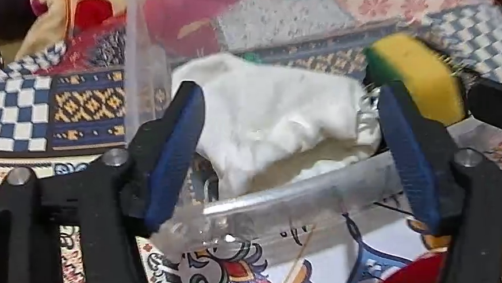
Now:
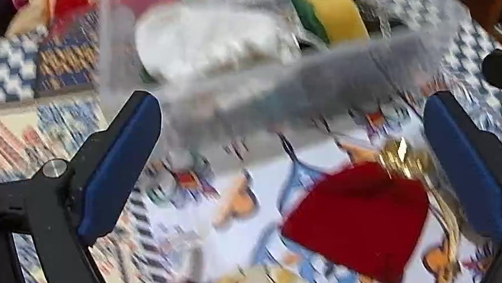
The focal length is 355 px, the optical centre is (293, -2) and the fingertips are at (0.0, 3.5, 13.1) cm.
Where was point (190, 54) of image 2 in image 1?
[247, 136]
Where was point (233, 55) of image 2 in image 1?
[304, 142]
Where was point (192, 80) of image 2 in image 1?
[250, 176]
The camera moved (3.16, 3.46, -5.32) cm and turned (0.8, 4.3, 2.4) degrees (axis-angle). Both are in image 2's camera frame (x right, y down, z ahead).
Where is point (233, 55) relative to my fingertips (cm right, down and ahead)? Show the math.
In image 1: (304, 142)
Lens distortion: small
Corrected for the turn = (304, 142) rotated by (-0.8, -4.3, -2.4) degrees = (284, 148)
Parallax in y = 148 − 55 = 93 px
Pixels from centre = 148 − (-2) = 150 px
Depth = (focal length × move down − pixels from centre × move ahead) / parallax = (355 × 3.46 − 150 × (-5.32)) / 93 = (1228.3 − (-798)) / 93 = 2026.3 / 93 = 21.8 cm
Right of the camera = (x − centre x) × depth / focal length = (233 − 293) × 21.8 / 355 = -3.7 cm
Down from the camera = (y − centre y) × depth / focal length = (55 − (-2)) × 21.8 / 355 = 3.5 cm
Offset = (right, down, depth) − fingertips = (-3.7, 3.5, 21.8) − (0.0, 3.5, 13.1) = (-3.7, 0.0, 8.7) cm
Would closing now pinch that exact spot? no
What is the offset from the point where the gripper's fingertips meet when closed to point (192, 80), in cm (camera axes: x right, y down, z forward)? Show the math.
In image 1: (250, 176)
Lens distortion: too large to triangulate
Estimated depth ≈ 17.3 cm
Right of the camera ≈ -5.2 cm
Down from the camera ≈ 4.2 cm
Offset = (right, down, depth) − fingertips = (-5.2, 4.2, 17.3) − (0.0, 3.5, 13.1) = (-5.2, 0.7, 4.2) cm
Would closing now pinch that exact spot? no
